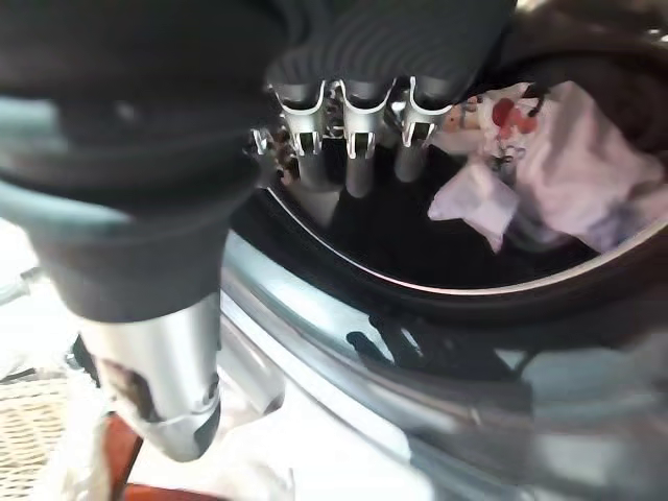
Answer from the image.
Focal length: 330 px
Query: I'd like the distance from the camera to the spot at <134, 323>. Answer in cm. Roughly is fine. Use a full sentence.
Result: The distance from the camera to the spot at <134, 323> is 7cm.
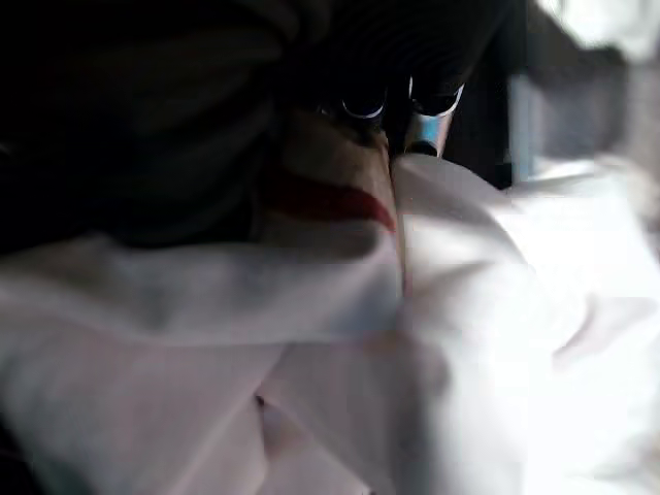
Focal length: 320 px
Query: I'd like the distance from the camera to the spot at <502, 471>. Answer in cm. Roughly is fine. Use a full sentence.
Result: The distance from the camera to the spot at <502, 471> is 8cm.
